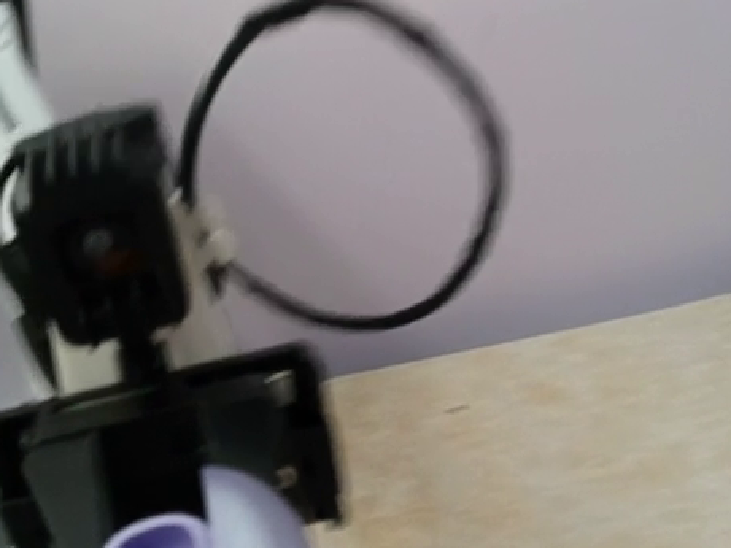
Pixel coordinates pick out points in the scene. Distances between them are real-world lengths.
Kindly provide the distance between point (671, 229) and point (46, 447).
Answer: 73.3 cm
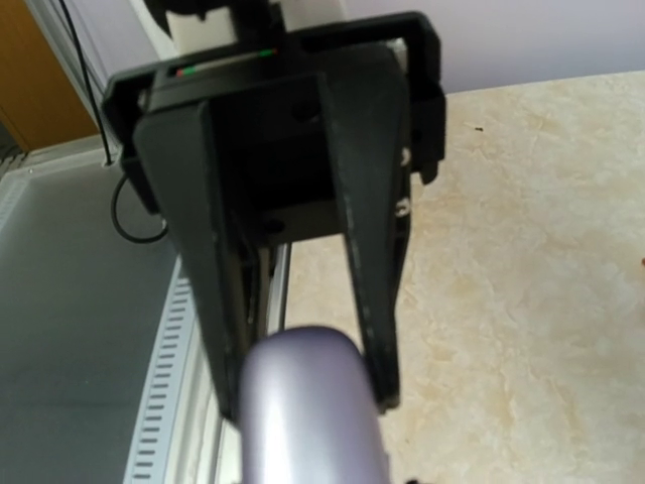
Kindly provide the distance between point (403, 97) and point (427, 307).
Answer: 35.2 cm
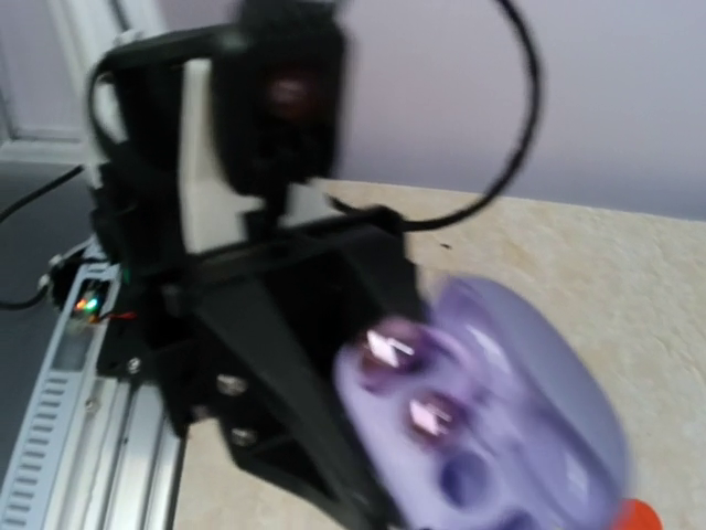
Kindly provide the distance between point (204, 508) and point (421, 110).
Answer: 45.9 cm
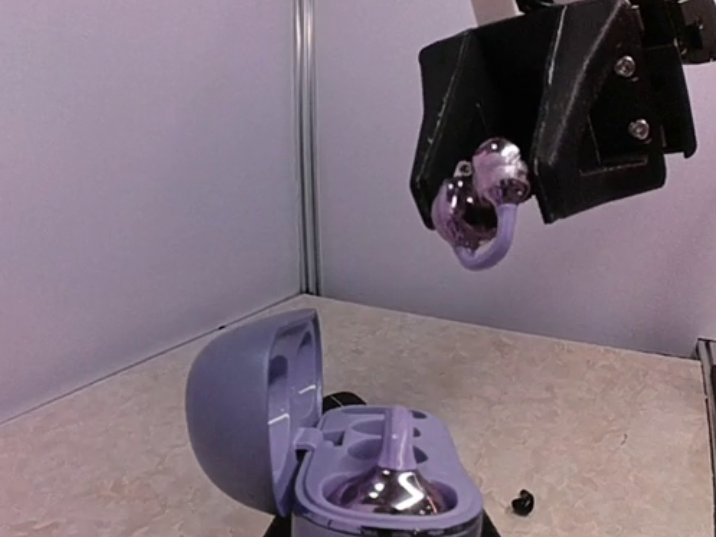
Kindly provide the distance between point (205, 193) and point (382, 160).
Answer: 32.1 cm
